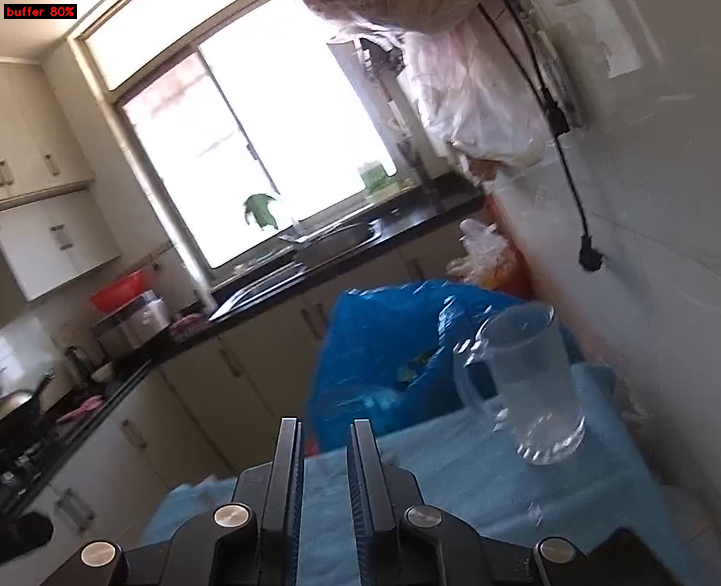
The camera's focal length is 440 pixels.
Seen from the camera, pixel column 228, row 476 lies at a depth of 1777 mm.
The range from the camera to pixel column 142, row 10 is 1759 mm.
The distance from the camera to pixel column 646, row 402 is 561 mm.
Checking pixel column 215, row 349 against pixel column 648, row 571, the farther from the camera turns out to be pixel column 215, row 349.
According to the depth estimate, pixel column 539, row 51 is 416 mm from the camera.
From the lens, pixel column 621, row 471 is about 333 mm away.
